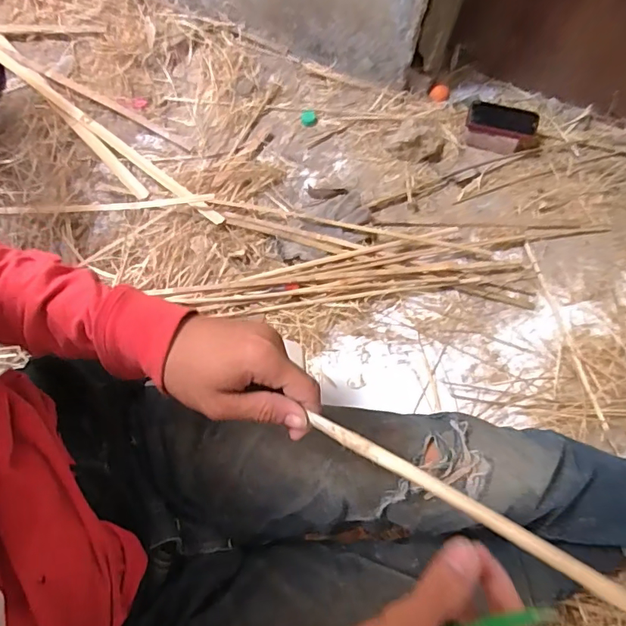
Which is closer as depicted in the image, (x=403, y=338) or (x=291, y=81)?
(x=403, y=338)

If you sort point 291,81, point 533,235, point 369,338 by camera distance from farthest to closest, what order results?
point 291,81, point 533,235, point 369,338

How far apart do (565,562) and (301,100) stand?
41.49 inches

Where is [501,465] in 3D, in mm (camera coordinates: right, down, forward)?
(188, 157, 480)

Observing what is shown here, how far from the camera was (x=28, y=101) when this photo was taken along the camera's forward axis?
1062 mm

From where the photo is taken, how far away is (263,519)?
48.0 centimetres

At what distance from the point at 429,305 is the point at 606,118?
0.56 meters

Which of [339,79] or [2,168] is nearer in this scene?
[2,168]

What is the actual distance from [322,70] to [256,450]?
94.4cm

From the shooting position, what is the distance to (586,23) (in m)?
1.00

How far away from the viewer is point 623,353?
904 millimetres

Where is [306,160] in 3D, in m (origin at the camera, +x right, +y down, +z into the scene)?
(-0.020, -0.318, 1.063)

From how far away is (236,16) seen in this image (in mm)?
1134

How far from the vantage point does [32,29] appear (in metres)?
1.16

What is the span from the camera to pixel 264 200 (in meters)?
1.00

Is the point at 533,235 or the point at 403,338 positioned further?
the point at 533,235

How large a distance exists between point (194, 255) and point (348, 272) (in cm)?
31.1

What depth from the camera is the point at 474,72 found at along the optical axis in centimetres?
115.9

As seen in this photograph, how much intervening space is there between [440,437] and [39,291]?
395 mm

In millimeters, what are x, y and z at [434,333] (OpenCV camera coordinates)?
(226, 46, 921)

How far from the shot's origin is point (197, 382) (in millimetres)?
321

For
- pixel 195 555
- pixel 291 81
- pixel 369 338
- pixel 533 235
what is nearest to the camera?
pixel 195 555

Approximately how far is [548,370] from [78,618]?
84.0cm
